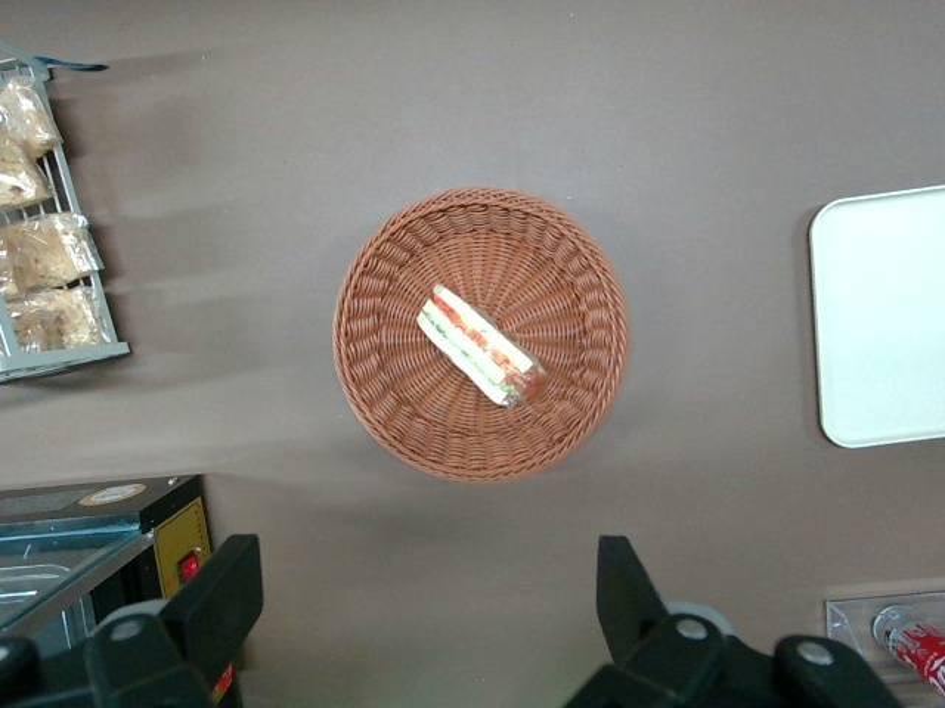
the sandwich lateral offset from jaws (cm): right 2.1
